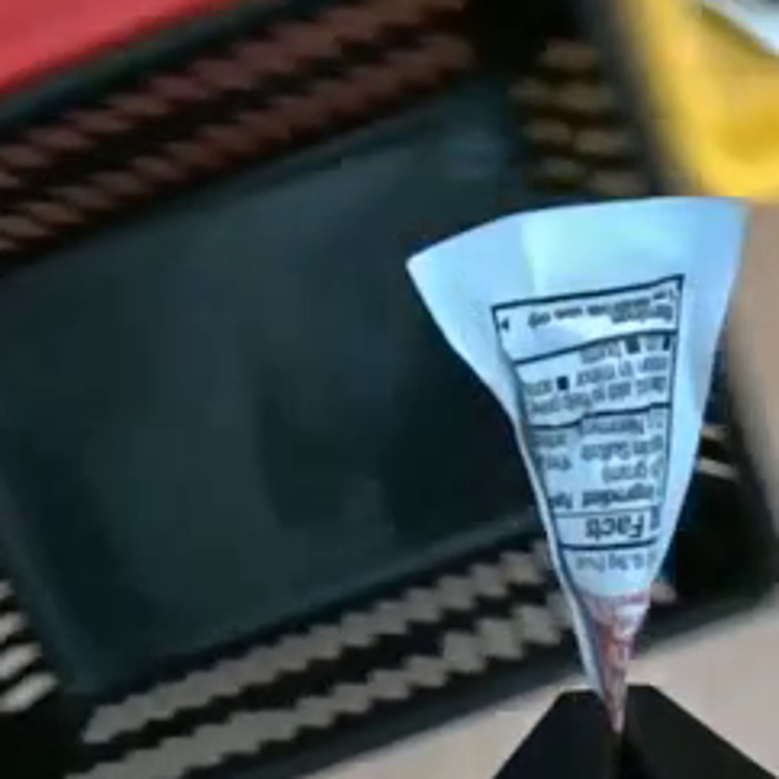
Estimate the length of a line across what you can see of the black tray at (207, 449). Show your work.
True size: about 10.8 cm
Edges: (67, 71), (330, 760)
Size in pixels = sqrt((330 - 67)^2 + (760 - 71)^2) = 737 px
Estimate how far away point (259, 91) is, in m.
0.167
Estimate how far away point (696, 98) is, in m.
0.146
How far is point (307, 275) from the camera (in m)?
0.200
